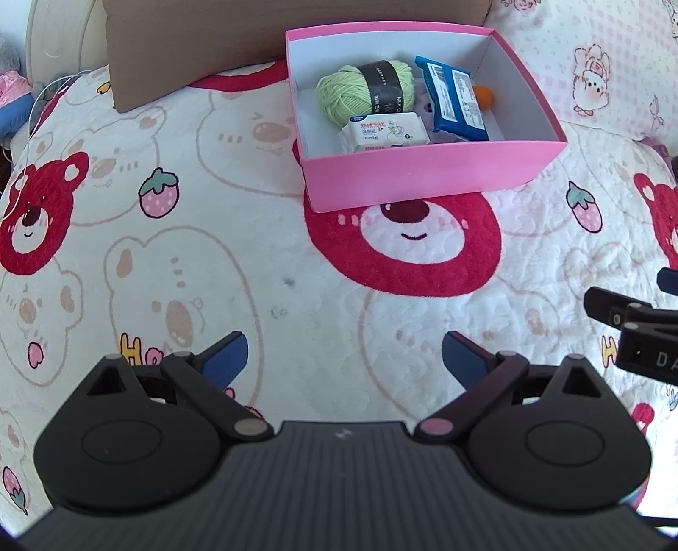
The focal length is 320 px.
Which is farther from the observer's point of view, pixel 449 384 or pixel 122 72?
pixel 122 72

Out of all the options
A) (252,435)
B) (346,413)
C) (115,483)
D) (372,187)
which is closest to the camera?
(115,483)

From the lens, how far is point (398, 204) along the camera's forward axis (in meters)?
0.349

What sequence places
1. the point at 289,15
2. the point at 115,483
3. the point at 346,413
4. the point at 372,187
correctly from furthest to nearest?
the point at 289,15 → the point at 372,187 → the point at 346,413 → the point at 115,483

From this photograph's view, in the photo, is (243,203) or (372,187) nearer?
(372,187)

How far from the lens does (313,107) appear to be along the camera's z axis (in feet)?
1.271

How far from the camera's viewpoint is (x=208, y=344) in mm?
293

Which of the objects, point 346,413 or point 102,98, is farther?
point 102,98

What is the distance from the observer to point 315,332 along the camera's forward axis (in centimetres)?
30.0

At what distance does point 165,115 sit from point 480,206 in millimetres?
462

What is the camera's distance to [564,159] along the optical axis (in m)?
0.370

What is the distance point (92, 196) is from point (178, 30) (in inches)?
10.68

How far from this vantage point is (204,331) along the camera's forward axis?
0.979 feet

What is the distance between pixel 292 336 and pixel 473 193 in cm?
26.7

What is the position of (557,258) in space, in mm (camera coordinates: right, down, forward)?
(267, -3, 327)

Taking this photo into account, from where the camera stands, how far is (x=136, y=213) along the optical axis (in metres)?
0.342

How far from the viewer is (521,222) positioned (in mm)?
345

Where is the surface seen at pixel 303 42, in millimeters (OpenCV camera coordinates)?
(-47, -265, 315)

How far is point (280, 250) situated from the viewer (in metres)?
0.329

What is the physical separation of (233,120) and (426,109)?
10.00 inches

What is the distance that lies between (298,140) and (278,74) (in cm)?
24.3

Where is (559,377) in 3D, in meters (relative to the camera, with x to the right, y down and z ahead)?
(0.063, 0.033, 0.071)

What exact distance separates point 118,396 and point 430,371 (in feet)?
0.906
